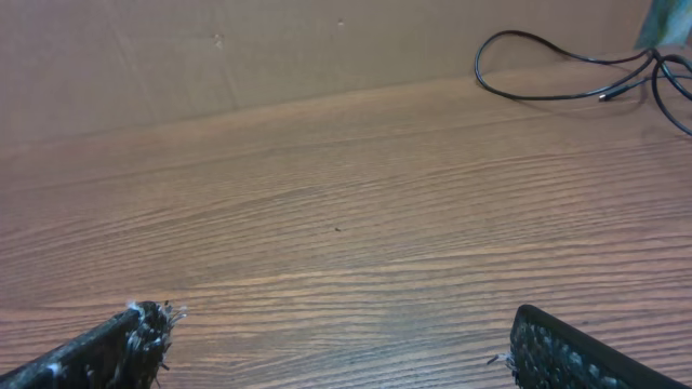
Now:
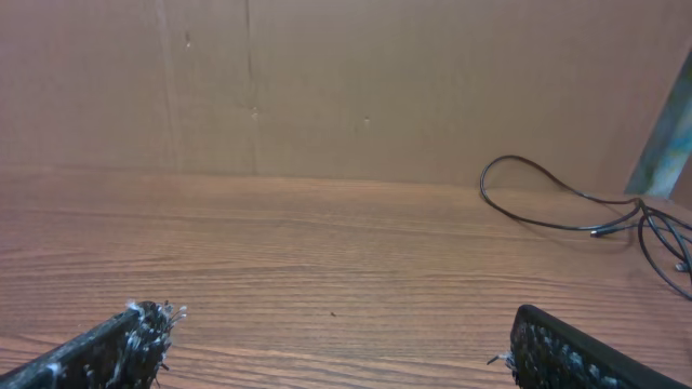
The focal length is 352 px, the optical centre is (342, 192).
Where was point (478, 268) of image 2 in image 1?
[481, 156]
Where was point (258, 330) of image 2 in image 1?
[266, 258]
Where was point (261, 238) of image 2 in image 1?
[253, 171]
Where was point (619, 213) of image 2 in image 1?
[628, 70]
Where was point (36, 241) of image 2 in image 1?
[32, 219]
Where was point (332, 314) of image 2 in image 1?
[337, 230]
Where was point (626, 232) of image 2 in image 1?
[638, 89]
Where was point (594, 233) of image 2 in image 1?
[602, 98]
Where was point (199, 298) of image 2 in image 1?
[202, 240]
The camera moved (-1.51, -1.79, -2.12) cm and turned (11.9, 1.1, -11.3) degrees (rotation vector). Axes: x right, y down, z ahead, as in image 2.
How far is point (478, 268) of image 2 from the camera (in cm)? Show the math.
Match in image 1: (481, 156)
Lens distortion: small
Corrected for the turn = (481, 156) rotated by (-11.9, -1.1, 11.3) degrees = (472, 256)
Shift in y = 256 - 268 = -12 px
Pixels from centre = 256 - 192 = 64 px
Depth = (focal length * move down - pixels from centre * move ahead) / shift = (352 * (-1.79) - 64 * (-2.12)) / (-12) = (-630.08 - (-135.68)) / (-12) = -494.4 / (-12) = 41.2 cm
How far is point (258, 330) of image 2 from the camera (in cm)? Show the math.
Match in image 1: (266, 258)
Lens distortion: small
Corrected for the turn = (266, 258) rotated by (-11.9, -1.1, 11.3) degrees = (234, 319)
Shift in x = 234 - 258 = -24 px
Pixels from centre = 234 - 342 = -108 px
Depth = (focal length * move right - pixels from centre * move ahead) / shift = (352 * (-1.51) - (-108) * (-2.12)) / (-24) = (-531.52 - 228.96) / (-24) = -760.48 / (-24) = 31.7 cm
